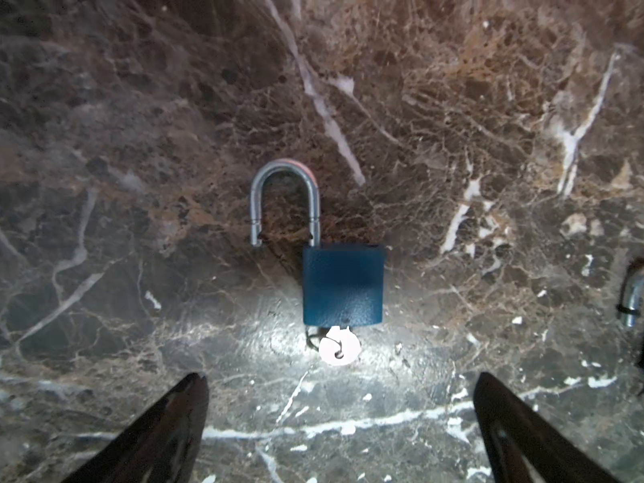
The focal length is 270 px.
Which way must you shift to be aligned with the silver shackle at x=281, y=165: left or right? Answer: left
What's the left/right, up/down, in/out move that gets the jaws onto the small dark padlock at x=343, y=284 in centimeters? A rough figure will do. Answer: 0 cm right, then 1 cm up, then 4 cm forward
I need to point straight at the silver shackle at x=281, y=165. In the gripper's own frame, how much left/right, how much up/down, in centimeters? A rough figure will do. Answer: 2 cm left, then 6 cm up
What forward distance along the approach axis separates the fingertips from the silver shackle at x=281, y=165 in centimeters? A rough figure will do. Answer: 6 cm
